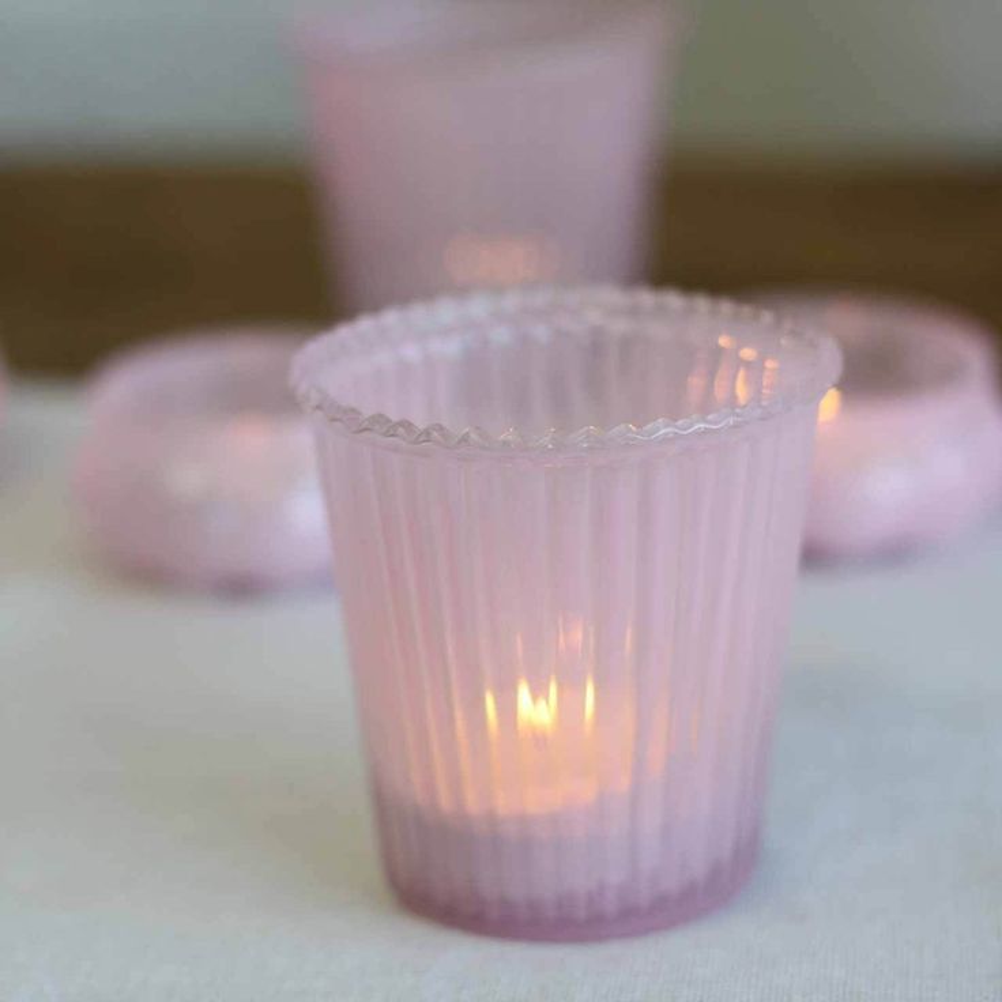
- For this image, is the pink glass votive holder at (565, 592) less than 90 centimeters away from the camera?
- yes
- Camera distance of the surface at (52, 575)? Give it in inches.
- Approximately 21 inches.
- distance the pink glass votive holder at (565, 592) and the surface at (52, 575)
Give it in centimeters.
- Looks like 17 centimeters.
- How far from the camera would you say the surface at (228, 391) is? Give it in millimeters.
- 554 millimeters or so.
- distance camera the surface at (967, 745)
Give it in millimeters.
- I'd say 440 millimeters.
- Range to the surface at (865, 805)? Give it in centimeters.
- Estimated at 42 centimeters.
